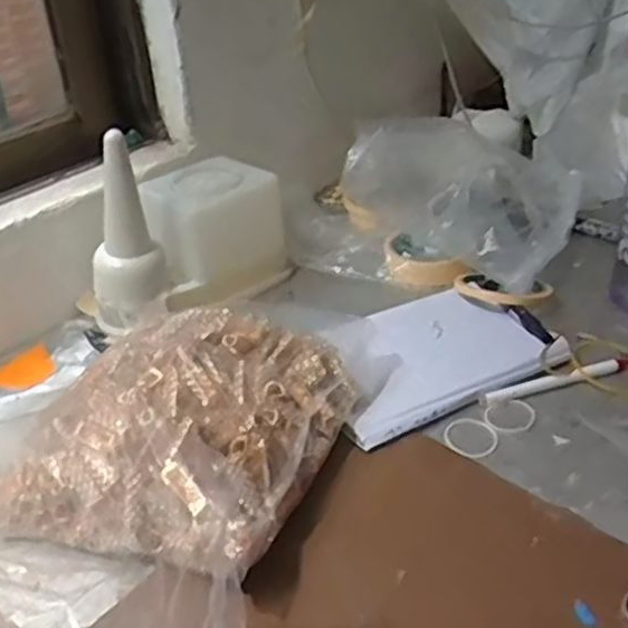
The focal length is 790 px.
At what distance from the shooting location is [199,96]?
0.862 meters

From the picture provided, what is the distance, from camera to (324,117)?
0.991 m

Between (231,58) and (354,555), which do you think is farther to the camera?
(231,58)

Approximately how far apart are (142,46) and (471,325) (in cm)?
44.8

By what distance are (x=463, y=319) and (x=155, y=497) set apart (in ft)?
1.173

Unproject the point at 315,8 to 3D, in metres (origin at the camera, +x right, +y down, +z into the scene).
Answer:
(0.002, -0.350, 0.911)

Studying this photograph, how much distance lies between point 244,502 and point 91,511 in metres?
0.102

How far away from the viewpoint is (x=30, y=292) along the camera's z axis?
2.487ft

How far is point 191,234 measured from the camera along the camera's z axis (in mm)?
763

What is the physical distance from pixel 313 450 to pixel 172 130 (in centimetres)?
45.1

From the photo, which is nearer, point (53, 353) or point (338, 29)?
point (53, 353)

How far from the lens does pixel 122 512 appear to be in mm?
497

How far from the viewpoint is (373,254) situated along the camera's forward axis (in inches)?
33.00

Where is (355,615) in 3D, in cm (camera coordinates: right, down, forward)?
(2.6, 18.4, 48.2)

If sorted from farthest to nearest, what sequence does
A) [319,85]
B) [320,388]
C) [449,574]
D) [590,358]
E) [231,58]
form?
[319,85], [231,58], [590,358], [320,388], [449,574]

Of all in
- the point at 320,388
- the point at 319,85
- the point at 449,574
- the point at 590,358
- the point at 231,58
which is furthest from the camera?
the point at 319,85

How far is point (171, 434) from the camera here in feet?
1.670

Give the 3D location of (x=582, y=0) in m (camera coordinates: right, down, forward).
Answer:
(0.343, -0.400, 1.023)

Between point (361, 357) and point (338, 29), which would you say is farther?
point (338, 29)

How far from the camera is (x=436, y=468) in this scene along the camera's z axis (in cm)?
58.0

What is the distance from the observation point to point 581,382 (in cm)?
64.8

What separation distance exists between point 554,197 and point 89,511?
62.8cm

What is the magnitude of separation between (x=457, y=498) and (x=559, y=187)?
0.509 meters
